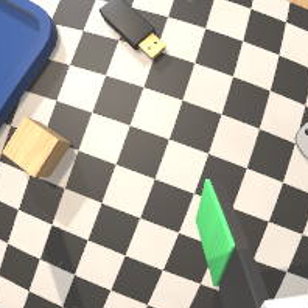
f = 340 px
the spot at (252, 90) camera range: 200mm
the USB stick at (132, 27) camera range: 195mm
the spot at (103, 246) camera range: 199mm
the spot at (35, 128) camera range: 179mm
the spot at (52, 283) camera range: 199mm
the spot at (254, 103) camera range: 200mm
